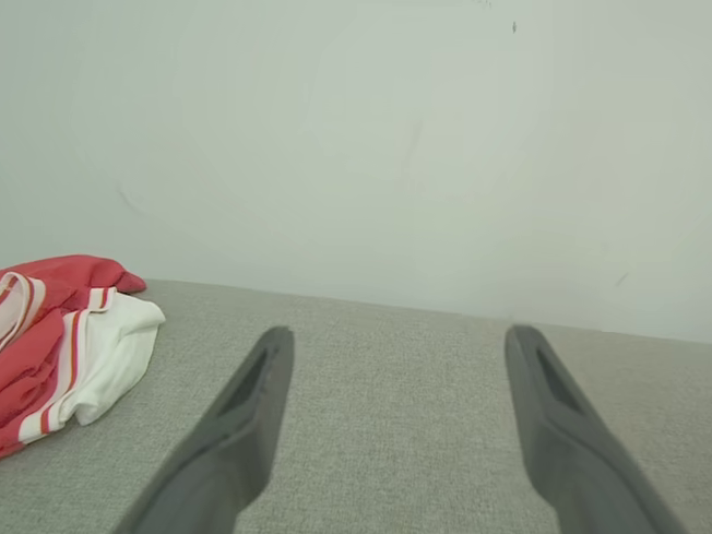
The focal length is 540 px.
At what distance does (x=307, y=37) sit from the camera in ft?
1.816

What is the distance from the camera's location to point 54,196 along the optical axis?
625mm

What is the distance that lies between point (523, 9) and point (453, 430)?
432 mm

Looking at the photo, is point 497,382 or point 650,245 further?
point 650,245

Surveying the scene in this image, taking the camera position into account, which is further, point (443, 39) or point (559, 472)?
point (443, 39)

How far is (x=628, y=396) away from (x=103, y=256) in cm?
57.8

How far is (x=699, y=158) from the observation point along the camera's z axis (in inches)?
21.66

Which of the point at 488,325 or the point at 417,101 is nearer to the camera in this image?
the point at 488,325

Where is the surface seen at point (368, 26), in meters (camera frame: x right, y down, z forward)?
(0.013, -0.236, 0.545)

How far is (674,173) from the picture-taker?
55.7cm

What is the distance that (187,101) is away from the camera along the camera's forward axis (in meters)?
0.582

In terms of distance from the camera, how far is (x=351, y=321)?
0.419 metres

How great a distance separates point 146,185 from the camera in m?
0.613

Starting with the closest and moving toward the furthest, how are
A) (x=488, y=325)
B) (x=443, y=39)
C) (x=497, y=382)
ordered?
(x=497, y=382) → (x=488, y=325) → (x=443, y=39)

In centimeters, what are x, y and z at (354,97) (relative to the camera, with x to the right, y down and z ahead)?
(-0.1, -17.4, 56.6)

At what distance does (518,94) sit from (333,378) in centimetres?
37.5

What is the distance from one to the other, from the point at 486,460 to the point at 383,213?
37.0cm

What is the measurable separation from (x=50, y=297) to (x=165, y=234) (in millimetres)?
283

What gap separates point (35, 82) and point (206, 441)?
0.639m

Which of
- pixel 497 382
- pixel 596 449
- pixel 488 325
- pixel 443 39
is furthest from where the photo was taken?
pixel 443 39

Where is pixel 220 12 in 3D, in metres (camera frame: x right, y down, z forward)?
(-0.133, -0.250, 0.554)

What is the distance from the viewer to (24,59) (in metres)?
0.583

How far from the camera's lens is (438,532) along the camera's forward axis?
0.737ft
